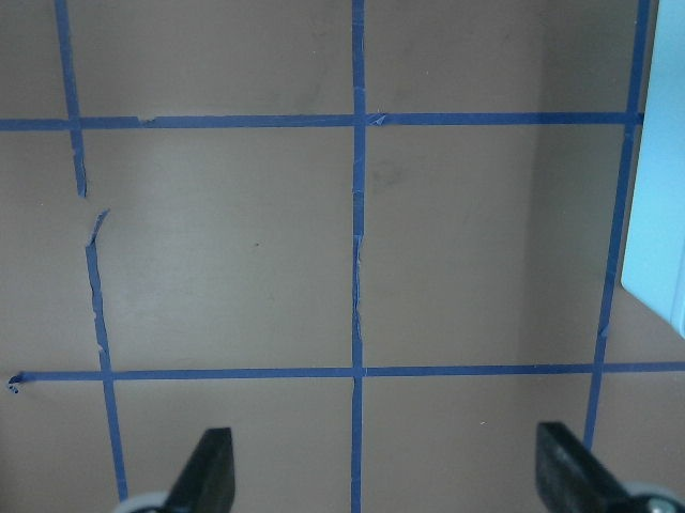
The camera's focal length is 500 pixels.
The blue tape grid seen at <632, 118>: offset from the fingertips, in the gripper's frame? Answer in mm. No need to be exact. right by 238 / up by 148 / forward by 292
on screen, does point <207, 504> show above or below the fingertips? below
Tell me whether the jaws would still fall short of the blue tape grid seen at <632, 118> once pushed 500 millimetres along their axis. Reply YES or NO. NO
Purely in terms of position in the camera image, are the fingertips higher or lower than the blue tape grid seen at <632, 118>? lower
